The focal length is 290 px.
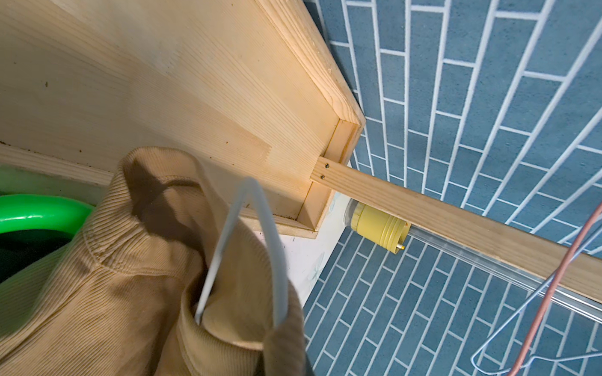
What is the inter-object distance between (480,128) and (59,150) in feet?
1.596

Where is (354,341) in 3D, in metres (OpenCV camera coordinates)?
(0.145, 0.401, 0.814)

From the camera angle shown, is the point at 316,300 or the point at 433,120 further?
the point at 316,300

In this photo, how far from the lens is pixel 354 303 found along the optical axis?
851 millimetres

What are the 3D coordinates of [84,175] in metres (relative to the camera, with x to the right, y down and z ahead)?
(-0.170, -0.009, 0.214)

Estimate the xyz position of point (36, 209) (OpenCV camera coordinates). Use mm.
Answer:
(-136, 10, 139)

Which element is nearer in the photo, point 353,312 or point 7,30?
point 7,30

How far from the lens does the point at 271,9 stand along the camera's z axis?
11.77 inches

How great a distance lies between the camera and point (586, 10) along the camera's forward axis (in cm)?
24.8

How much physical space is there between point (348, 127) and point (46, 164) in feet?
1.490

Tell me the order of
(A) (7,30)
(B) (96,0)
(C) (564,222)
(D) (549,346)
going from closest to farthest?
(A) (7,30)
(B) (96,0)
(C) (564,222)
(D) (549,346)

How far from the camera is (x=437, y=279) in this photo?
0.814 m

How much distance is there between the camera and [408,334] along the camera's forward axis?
0.786m

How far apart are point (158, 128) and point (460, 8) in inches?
12.27

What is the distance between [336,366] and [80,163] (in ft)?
2.644

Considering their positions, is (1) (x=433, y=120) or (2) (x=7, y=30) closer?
(2) (x=7, y=30)

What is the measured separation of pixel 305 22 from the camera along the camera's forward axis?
31.2 cm

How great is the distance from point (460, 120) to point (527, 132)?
0.254ft

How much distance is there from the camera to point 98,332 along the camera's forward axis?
13.5 centimetres

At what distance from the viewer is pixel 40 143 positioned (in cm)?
19.2

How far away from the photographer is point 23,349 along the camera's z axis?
11.8cm

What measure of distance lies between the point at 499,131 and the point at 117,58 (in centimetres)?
45.6

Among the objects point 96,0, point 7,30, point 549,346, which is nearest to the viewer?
point 7,30
